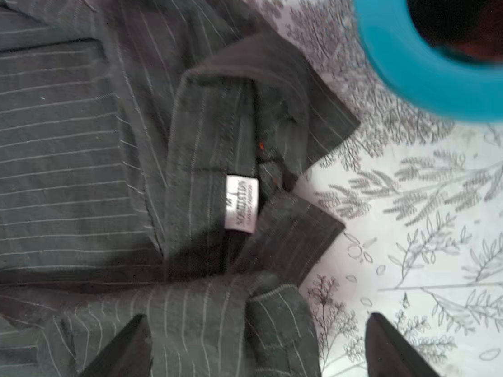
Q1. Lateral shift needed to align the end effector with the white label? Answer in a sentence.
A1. The left/right gap between the gripper fingers and the white label measures 0.8 cm to the left.

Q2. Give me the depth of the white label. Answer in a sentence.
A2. Seen from the camera, the white label lies at a depth of 19.2 cm.

